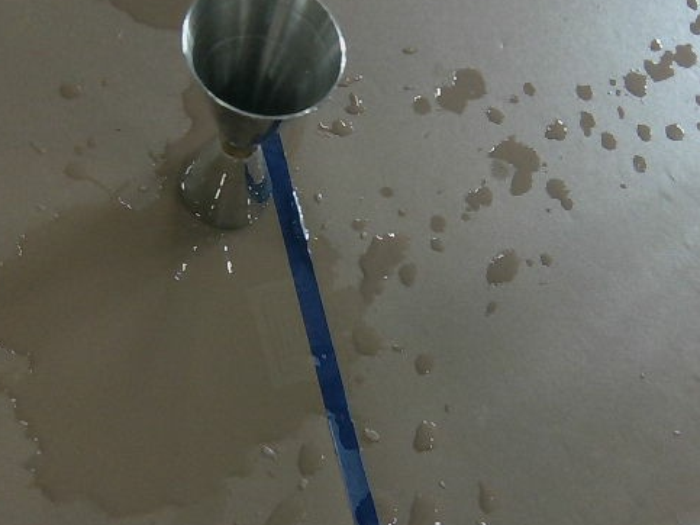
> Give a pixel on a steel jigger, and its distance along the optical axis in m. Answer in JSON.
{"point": [252, 81], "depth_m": 0.232}
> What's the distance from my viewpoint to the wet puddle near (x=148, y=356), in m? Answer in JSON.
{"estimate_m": 0.279}
